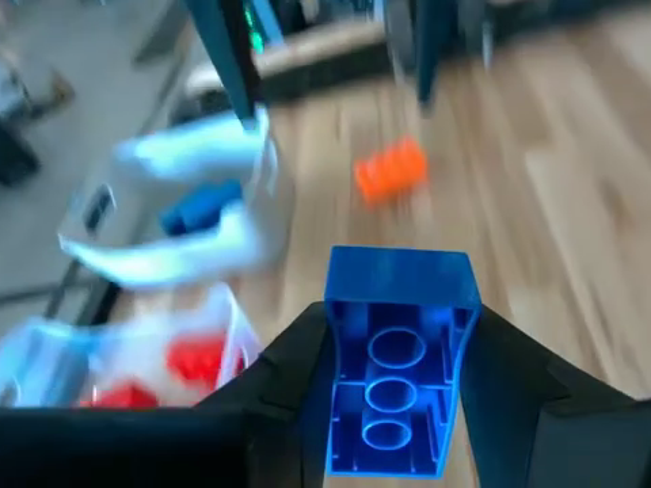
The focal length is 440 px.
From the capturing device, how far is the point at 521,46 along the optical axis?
484 mm

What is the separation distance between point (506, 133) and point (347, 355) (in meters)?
0.371

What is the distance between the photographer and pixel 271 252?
396 mm

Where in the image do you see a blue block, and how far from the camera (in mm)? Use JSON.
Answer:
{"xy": [391, 359], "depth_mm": 96}

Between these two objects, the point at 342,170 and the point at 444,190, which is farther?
the point at 342,170

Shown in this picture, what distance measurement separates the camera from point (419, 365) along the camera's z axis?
0.098m

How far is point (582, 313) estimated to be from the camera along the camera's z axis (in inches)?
10.80

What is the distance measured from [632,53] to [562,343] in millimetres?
329

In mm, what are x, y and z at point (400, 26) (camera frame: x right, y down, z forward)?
(97, -278, 555)

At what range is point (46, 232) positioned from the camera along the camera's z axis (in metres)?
2.267

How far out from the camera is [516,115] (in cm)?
41.6

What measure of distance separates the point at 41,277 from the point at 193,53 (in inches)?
74.12

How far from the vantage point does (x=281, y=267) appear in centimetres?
39.6

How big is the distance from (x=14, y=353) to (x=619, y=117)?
52.1 cm

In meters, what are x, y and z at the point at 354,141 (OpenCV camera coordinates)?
(0.032, -0.111, 0.477)

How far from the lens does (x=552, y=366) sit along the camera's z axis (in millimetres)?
70

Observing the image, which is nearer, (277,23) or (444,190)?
(444,190)

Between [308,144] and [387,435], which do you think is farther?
[308,144]
